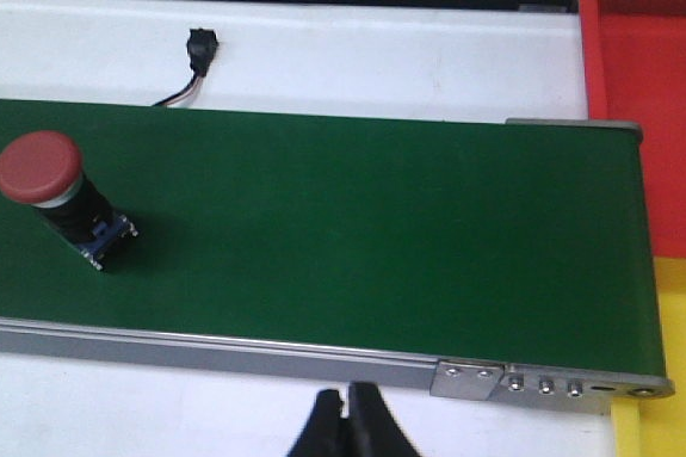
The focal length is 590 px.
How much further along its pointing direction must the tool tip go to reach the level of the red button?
roughly 16.0 cm
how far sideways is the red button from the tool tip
left 13.7 cm
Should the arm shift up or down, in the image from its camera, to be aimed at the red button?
up
